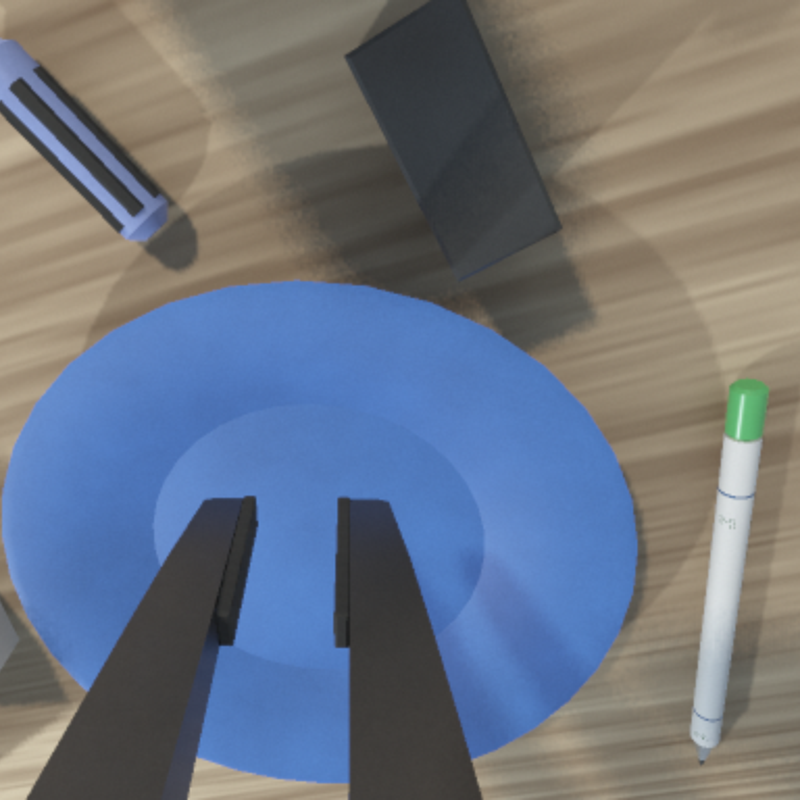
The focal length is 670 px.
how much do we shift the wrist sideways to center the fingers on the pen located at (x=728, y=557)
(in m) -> 0.115 to the right
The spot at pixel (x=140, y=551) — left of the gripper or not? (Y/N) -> Y.
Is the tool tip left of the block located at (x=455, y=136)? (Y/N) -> Y.
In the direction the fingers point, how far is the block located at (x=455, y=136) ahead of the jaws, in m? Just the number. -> 0.024
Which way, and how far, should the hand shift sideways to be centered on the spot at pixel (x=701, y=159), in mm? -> 87 to the right
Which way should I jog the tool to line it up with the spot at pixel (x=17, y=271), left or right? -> left
